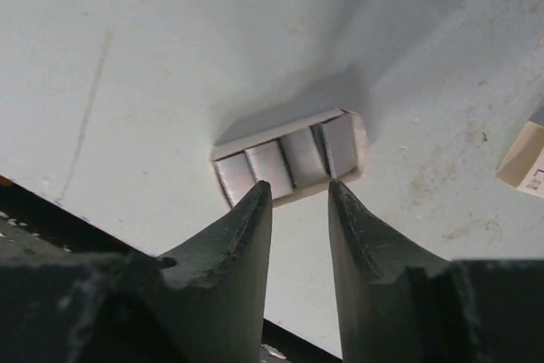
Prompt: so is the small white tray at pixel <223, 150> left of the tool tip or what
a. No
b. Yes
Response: b

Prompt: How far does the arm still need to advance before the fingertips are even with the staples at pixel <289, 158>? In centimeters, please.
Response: 1.5 centimeters

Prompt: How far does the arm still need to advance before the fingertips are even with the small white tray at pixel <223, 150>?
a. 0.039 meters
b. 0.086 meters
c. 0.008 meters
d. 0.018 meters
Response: d

